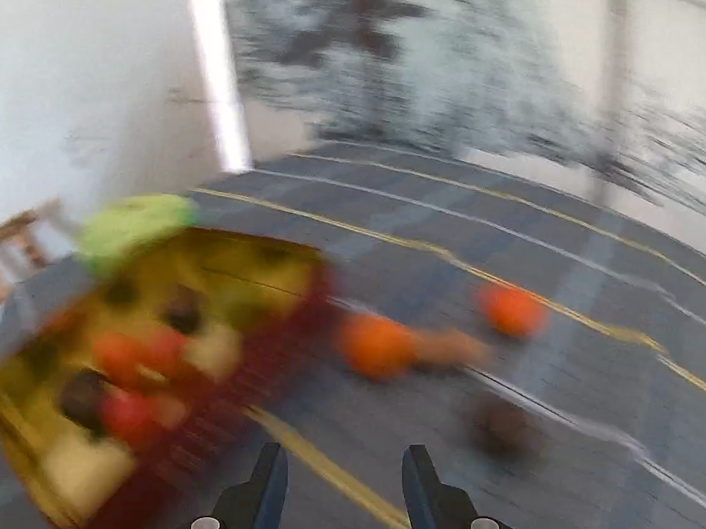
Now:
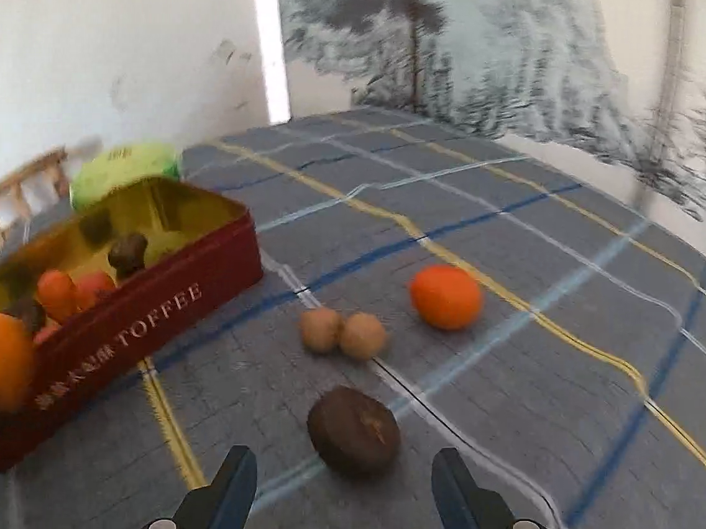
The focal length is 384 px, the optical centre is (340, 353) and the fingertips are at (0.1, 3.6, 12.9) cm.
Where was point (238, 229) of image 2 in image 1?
[321, 271]
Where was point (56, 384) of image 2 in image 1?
[191, 457]
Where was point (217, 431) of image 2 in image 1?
[383, 465]
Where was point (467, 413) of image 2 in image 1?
[566, 400]
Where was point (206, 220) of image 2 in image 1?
[255, 267]
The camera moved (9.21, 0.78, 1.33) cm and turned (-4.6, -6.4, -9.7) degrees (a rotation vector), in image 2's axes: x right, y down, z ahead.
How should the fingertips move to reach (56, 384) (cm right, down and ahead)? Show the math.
Same point in image 1: (191, 457)
Lens distortion: too large to triangulate
Estimated depth ≈ 16.7 cm
Right of the camera ≈ -15.6 cm
Down from the camera ≈ 1.7 cm
From the fingertips = (right, down, depth) − fingertips = (-15.6, 1.7, 16.7) − (0.1, 3.6, 12.9) = (-15.7, -1.9, 3.8) cm
Would the fingertips close on that exact spot? no
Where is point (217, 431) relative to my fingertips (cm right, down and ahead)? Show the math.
Same point in image 1: (383, 465)
Lens distortion: small
Without the rotation = (383, 465) rotated by (4.6, 6.4, 9.7) degrees = (409, 443)
Shift in x = 409 − 217 = 192 px
Pixels from centre = 409 − 340 = 69 px
Depth = (focal length × move right − pixels from centre × move ahead) ÷ shift = (384 × 9.21 − 69 × 1.33) ÷ 192 = (3536.64 − 91.77) ÷ 192 = 3444.87 ÷ 192 = 17.9 cm
Right of the camera ≈ -6.1 cm
Down from the camera ≈ 3.8 cm
From the fingertips = (right, down, depth) − fingertips = (-6.1, 3.8, 17.9) − (0.1, 3.6, 12.9) = (-6.2, 0.2, 5.0) cm
Would the fingertips close on that exact spot? no
